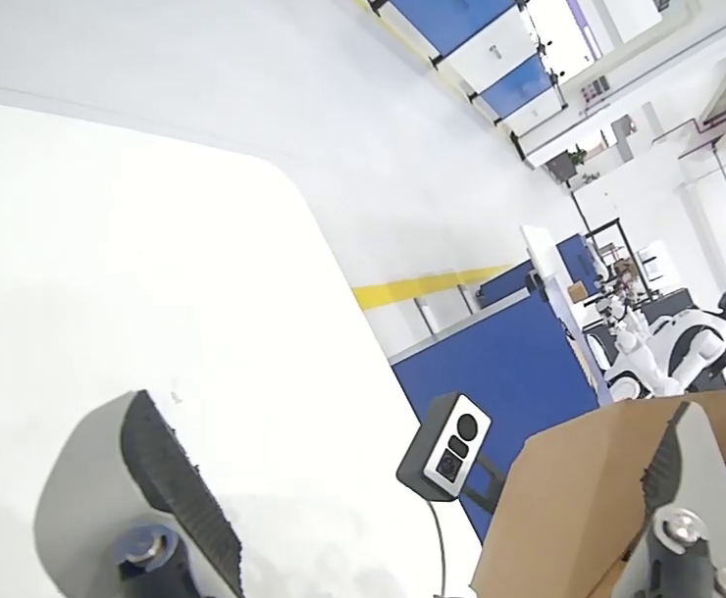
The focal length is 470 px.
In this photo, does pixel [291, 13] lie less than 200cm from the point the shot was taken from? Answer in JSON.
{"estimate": false}
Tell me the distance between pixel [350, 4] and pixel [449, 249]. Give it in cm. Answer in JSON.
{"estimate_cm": 202}
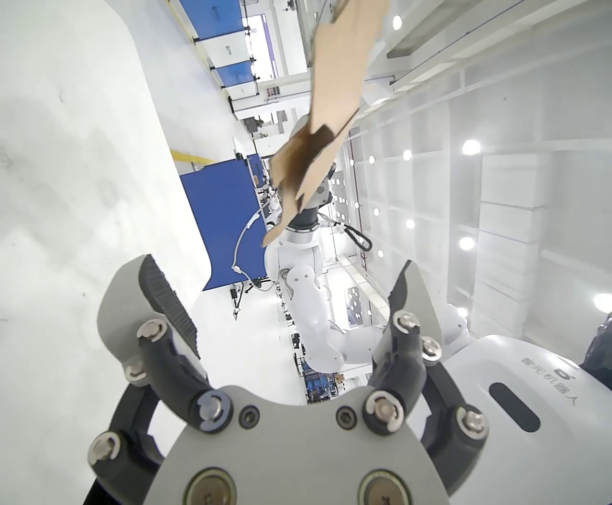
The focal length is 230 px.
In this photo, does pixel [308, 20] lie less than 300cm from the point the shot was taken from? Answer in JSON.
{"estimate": false}
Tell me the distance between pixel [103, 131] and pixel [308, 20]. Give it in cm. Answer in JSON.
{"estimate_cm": 723}
